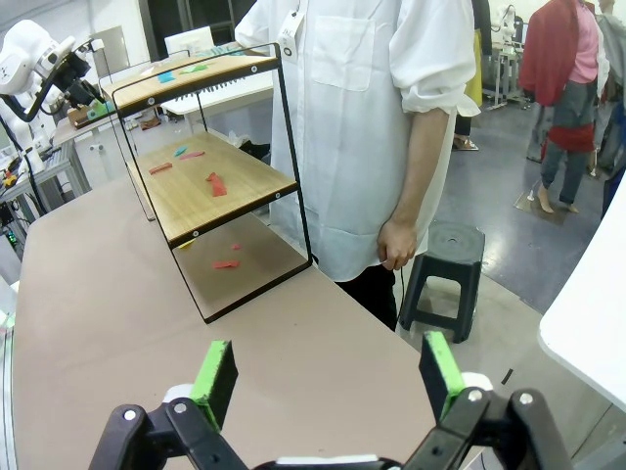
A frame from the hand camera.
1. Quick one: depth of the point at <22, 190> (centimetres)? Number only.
168.1
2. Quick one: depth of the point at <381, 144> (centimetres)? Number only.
62.3
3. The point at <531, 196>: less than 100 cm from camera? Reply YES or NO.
NO
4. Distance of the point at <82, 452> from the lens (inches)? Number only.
13.6
